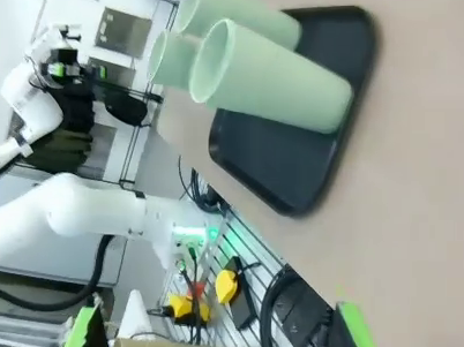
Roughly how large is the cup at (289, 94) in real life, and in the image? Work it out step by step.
Real span ≈ 16.8 cm
Edges: (198, 54), (342, 118)
Span in the image = √((342 - 198)² + (118 - 54)²) = 158 px
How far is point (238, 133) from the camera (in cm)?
66.4
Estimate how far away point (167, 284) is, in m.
1.195
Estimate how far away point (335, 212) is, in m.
0.425
